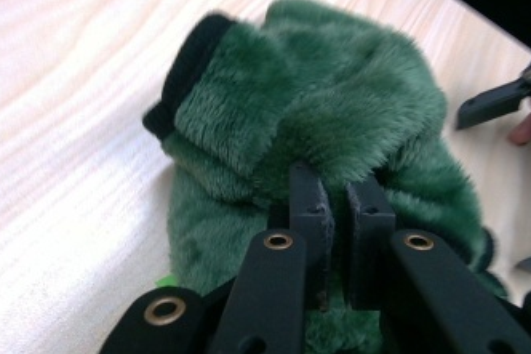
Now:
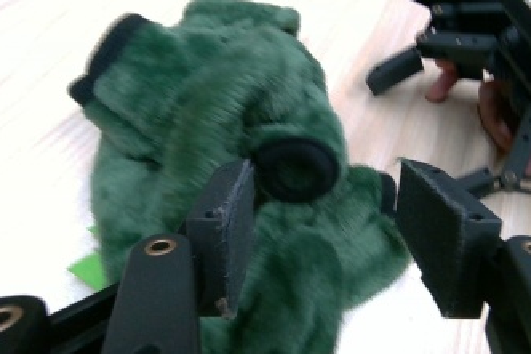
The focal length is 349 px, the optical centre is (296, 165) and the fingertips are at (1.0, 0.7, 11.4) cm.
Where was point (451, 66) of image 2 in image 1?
out of view
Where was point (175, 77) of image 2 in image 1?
[274, 95]
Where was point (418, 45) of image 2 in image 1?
[524, 83]
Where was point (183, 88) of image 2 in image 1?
[291, 115]
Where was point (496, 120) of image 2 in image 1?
out of view
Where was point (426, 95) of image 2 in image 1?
[509, 135]
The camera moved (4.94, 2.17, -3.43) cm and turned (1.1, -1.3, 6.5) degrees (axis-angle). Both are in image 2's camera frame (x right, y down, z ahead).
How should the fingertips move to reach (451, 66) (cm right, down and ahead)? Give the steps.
In image 1: out of view, so can't triangulate
Depth ≈ 25.1 cm
Right of the camera ≈ 11.3 cm
Down from the camera ≈ -7.2 cm
From the fingertips = (right, down, depth) - fingertips = (11.3, -7.2, 25.1) - (1.0, 0.7, 11.4) = (10.3, -7.9, 13.7) cm
Would closing now pinch that exact spot? no
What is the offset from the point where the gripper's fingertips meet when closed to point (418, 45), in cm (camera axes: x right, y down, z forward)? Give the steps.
In image 1: (524, 83)
Lens distortion: small
Corrected for the turn = (524, 83) rotated by (-1.1, 1.3, -6.5) degrees = (524, 63)
Disparity in x = 524 - 418 = 106 px
Pixels from centre = 524 - 296 = 228 px
Depth = (focal length · move right - pixels from centre · move ahead) / disparity = (349 · 4.94 - 228 · (-3.43)) / 106 = (1724.06 - (-782.04)) / 106 = 2506.1 / 106 = 23.6 cm
Right of the camera = (x - centre x) · depth / focal length = (418 - 296) · 23.6 / 349 = 8.2 cm
Down from the camera = (y - centre y) · depth / focal length = (45 - 165) · 23.6 / 349 = -8.1 cm
From the fingertips = (right, down, depth) - fingertips = (8.2, -8.1, 23.6) - (1.0, 0.7, 11.4) = (7.2, -8.8, 12.2) cm
Would closing now pinch that exact spot? no
